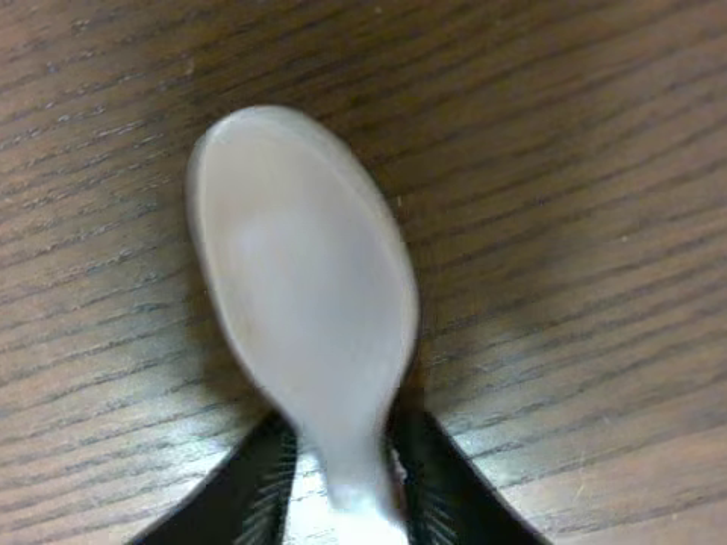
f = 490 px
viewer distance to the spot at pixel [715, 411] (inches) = 3.8
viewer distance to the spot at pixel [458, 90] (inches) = 3.1
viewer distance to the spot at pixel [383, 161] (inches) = 3.2
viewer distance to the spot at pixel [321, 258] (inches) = 3.2
